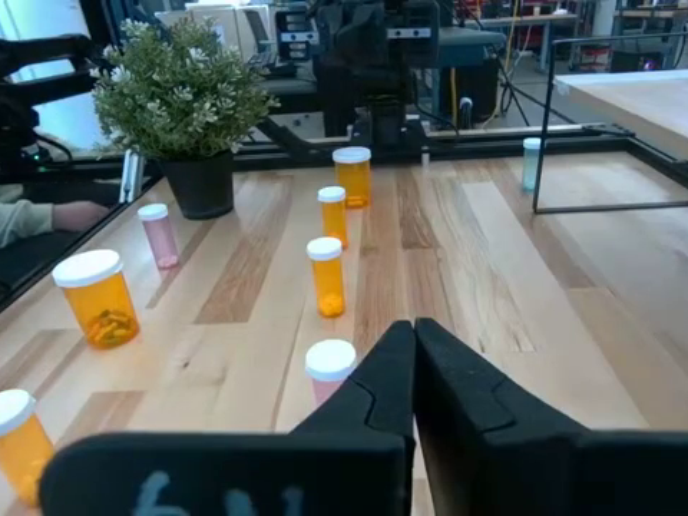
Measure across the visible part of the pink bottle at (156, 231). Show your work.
Physical size ≈ 6.4 cm
Opposite edges: (151, 206), (165, 267)
Size in pixels = √((165 - 151)² + (267 - 206)²) = 63 px
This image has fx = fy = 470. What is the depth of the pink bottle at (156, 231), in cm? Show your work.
Distance = focal length · physical size / size in pixels = 470 · 6.4 / 63 = 47.7 cm
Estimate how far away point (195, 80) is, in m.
0.479
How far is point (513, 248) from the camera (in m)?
0.462
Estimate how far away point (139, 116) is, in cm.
47.2
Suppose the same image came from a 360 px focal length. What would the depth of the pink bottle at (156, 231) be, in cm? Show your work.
Distance = focal length · physical size / size in pixels = 360 · 6.4 / 63 = 36.6 cm
